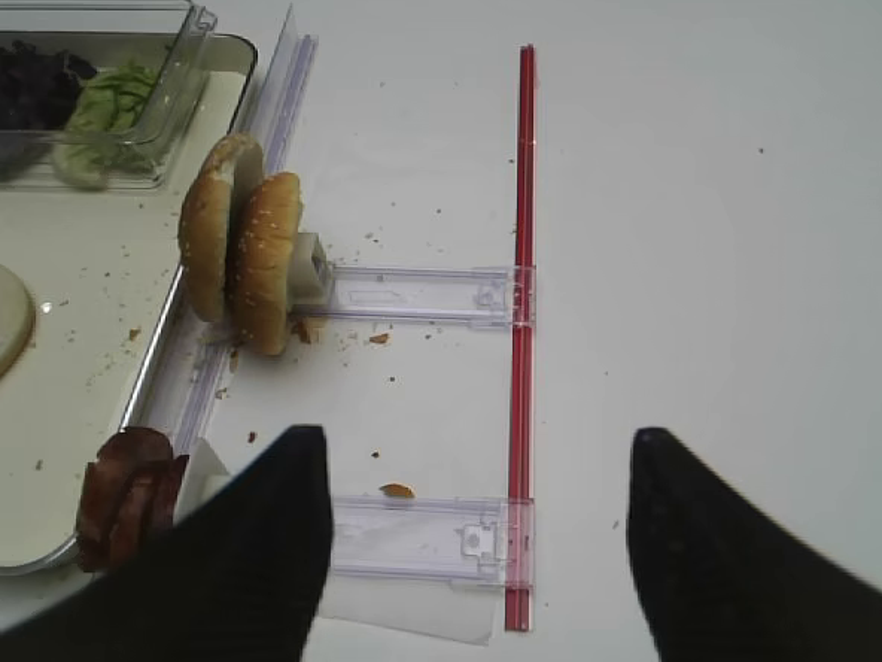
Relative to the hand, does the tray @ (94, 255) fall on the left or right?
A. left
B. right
A

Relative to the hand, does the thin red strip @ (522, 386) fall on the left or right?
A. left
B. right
B

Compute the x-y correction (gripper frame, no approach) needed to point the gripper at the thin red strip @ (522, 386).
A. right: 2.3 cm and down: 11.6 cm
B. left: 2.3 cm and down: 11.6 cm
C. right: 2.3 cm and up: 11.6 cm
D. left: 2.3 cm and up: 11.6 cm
A

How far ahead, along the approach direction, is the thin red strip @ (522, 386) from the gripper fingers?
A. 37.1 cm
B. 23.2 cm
B

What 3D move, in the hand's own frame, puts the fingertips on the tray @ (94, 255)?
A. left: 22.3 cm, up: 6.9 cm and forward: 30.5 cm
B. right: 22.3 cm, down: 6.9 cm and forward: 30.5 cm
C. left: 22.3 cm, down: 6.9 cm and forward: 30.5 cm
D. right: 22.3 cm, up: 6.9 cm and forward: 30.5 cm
C

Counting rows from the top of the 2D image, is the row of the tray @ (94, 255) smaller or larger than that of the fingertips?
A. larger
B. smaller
B

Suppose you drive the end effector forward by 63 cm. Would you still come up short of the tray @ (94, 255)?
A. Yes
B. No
B

